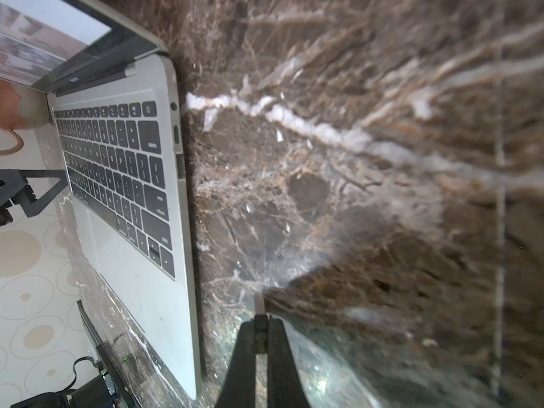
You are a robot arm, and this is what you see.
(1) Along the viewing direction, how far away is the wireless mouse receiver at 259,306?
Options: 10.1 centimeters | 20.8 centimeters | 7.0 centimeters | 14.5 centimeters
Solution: 10.1 centimeters
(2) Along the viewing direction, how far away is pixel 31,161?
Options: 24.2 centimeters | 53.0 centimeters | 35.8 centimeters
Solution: 53.0 centimeters
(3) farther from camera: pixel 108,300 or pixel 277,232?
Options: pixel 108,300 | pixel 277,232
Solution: pixel 108,300
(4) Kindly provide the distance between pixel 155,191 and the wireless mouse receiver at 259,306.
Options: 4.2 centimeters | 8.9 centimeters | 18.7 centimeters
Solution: 8.9 centimeters
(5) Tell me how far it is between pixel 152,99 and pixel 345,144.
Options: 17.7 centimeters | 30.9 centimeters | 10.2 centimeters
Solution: 10.2 centimeters
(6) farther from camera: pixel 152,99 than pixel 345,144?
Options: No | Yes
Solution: Yes
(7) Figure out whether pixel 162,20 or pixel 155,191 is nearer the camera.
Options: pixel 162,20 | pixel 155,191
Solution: pixel 162,20
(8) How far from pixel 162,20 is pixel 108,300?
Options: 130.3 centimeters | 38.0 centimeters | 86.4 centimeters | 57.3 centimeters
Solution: 38.0 centimeters
